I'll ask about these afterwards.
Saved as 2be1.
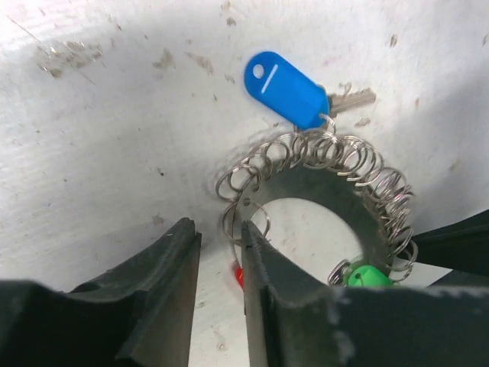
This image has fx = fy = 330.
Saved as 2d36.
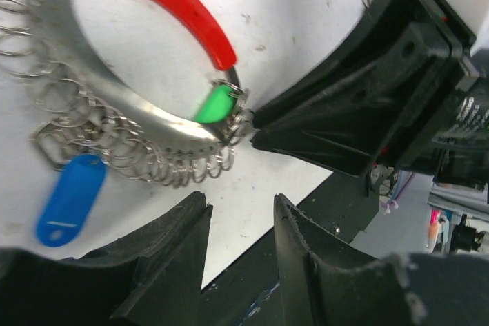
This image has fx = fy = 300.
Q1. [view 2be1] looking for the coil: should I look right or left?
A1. right

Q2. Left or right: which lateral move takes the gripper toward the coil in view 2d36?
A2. left

